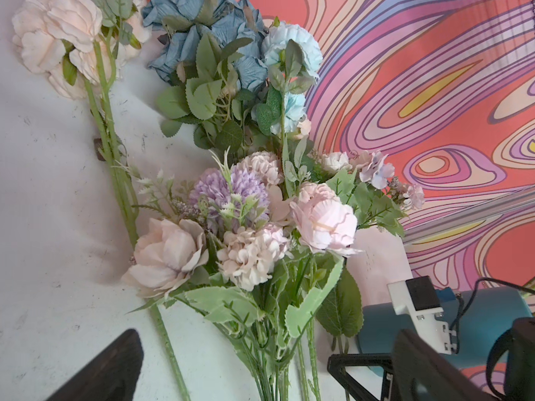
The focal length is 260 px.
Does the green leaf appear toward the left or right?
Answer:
left
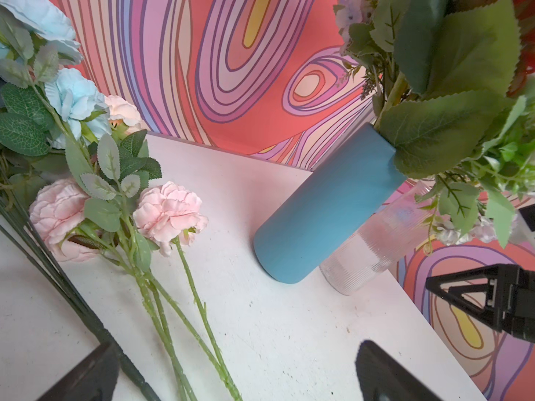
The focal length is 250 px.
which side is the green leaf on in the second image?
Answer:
right
